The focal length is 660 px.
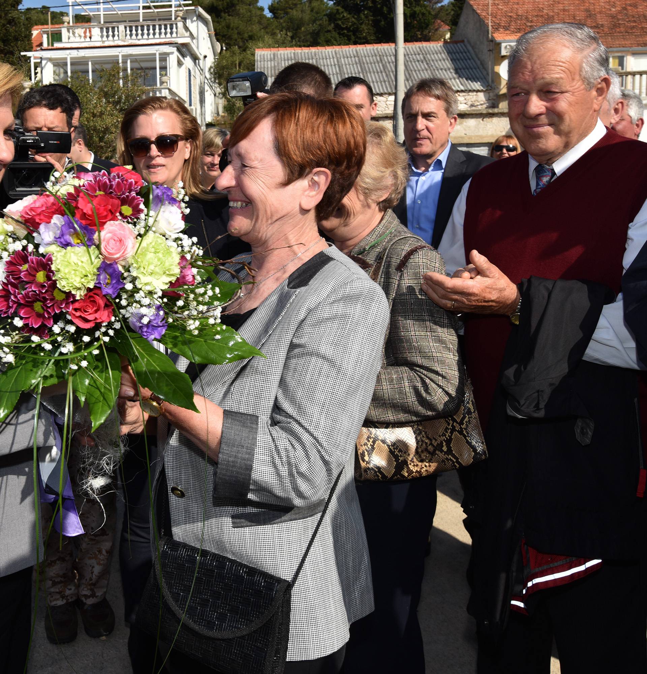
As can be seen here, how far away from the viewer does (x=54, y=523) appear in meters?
2.51

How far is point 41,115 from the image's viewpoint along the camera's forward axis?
185 inches

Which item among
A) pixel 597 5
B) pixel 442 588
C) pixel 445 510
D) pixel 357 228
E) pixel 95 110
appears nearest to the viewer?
pixel 357 228

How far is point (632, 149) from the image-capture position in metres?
2.21

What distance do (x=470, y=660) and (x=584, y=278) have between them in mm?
2012

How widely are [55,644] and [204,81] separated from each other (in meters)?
36.0

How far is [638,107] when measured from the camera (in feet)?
17.4

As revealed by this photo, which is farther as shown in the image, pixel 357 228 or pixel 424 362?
pixel 357 228

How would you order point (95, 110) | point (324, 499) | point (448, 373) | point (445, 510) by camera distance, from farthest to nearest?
point (95, 110) > point (445, 510) > point (448, 373) > point (324, 499)

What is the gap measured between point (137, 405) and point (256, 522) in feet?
1.65

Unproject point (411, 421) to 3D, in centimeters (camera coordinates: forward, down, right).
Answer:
(225, 29, 30)

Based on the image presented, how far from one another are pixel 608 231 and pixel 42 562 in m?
2.01

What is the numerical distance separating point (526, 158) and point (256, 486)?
1.67m

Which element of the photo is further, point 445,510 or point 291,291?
point 445,510

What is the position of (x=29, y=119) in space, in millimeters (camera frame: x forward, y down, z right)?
(4777, -1584, -2140)

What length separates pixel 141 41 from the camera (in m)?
29.9

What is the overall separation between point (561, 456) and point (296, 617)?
0.98 metres

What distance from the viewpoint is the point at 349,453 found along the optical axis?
1.74 meters

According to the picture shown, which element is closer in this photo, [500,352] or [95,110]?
[500,352]

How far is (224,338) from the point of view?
5.36 ft

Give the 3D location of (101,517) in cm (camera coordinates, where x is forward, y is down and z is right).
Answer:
(346, 95, -117)

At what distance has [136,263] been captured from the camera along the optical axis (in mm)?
1518

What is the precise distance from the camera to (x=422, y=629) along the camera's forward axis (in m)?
3.39
